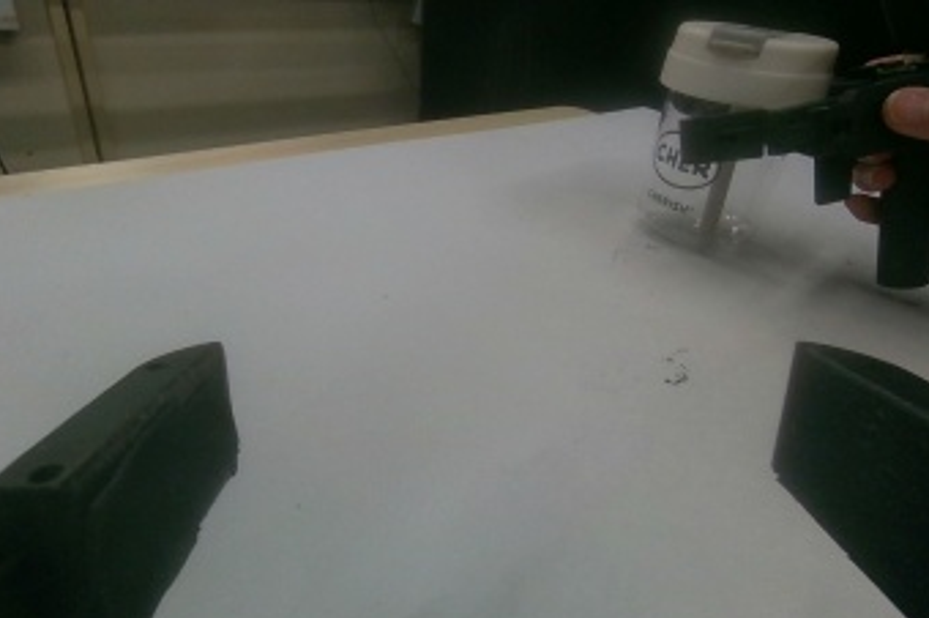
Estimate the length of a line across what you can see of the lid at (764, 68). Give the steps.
Real size ≈ 7.6 cm
Opposite edges: (667, 55), (829, 78)
Size in pixels = √((829 - 667)² + (78 - 55)²) = 164 px
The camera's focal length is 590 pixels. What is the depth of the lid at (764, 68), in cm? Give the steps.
Depth = focal length × real size / size in pixels = 590 × 7.6 / 164 = 27.3 cm
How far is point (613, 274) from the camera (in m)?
0.31
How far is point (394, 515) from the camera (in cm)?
17.0
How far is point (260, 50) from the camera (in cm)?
145.5
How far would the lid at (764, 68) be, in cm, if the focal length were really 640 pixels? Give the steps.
Depth = focal length × real size / size in pixels = 640 × 7.6 / 164 = 29.7 cm
